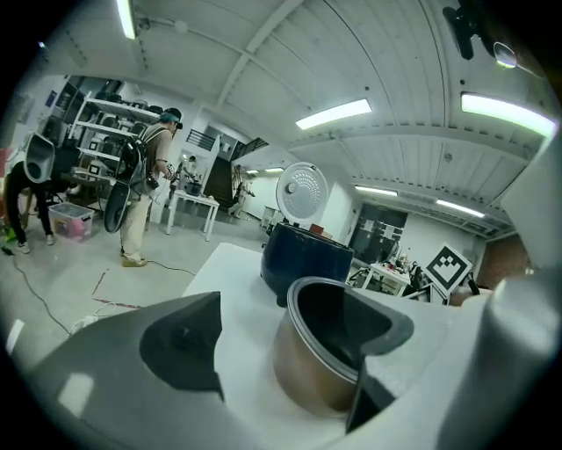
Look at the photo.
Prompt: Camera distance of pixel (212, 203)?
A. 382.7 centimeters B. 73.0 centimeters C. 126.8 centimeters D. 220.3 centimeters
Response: D. 220.3 centimeters

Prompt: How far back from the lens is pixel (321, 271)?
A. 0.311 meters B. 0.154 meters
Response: A. 0.311 meters

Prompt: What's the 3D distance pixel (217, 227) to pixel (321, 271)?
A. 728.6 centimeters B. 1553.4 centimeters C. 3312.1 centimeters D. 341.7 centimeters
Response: D. 341.7 centimeters

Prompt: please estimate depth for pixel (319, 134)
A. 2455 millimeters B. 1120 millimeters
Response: A. 2455 millimeters

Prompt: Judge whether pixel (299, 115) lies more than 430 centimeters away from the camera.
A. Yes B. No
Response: B. No

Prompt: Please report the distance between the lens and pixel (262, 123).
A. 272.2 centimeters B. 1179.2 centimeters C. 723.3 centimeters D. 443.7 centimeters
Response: A. 272.2 centimeters

